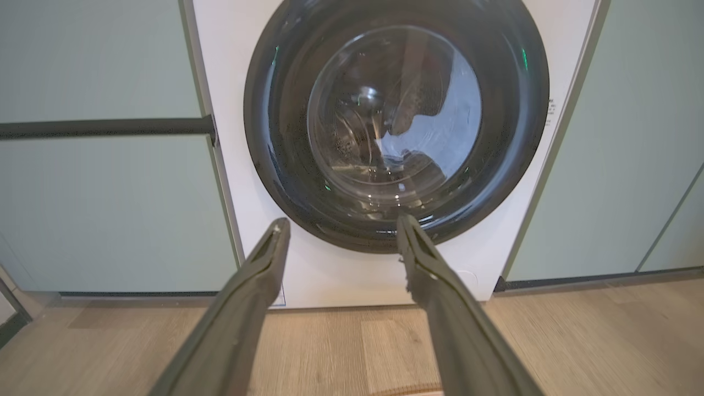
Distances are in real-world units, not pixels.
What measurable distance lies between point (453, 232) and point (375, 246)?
15.7cm

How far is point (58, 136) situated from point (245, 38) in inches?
15.36

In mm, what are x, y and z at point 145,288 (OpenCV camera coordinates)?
(-500, 240, 641)

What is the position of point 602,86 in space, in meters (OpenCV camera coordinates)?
(0.468, -0.193, 0.479)

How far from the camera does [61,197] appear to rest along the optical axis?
1.660ft

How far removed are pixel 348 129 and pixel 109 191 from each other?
476mm

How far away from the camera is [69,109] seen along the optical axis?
428mm

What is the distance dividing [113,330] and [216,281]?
308mm

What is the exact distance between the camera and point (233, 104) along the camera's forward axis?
1.412 ft

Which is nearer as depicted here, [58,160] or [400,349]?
[58,160]

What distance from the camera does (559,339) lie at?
644 millimetres

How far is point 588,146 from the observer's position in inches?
20.96

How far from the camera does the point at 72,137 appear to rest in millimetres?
452

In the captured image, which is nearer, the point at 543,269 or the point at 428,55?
the point at 428,55

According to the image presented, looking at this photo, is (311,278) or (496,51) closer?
(496,51)

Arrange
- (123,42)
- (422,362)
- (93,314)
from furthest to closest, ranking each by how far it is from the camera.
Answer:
(93,314), (422,362), (123,42)

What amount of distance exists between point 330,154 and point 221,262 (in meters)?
0.360

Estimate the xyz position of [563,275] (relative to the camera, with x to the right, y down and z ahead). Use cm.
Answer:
(57.8, 23.3, 71.2)

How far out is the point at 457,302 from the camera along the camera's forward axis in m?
0.069

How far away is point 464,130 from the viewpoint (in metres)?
0.485

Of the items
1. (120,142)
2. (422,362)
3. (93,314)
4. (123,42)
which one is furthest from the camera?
(93,314)

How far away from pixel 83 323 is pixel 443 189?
951 mm

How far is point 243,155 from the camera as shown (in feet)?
1.550
